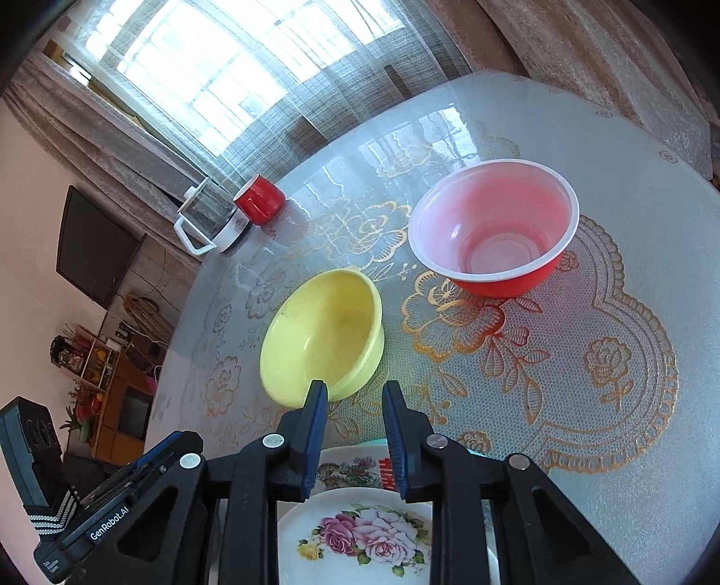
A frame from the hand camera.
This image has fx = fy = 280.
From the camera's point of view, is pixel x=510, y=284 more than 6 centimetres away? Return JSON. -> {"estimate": true}
